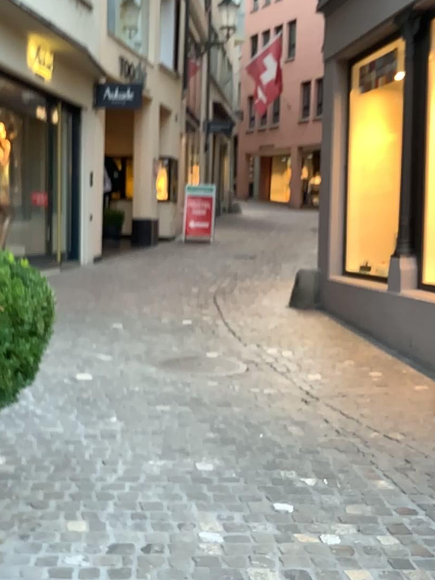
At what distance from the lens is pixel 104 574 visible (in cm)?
285

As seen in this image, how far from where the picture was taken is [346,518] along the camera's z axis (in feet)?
11.5

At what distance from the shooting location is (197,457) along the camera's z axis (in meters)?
4.15

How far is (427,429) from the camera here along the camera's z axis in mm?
4806

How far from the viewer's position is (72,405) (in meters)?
4.86

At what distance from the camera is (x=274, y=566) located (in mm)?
2993

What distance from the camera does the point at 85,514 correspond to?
3.37 meters
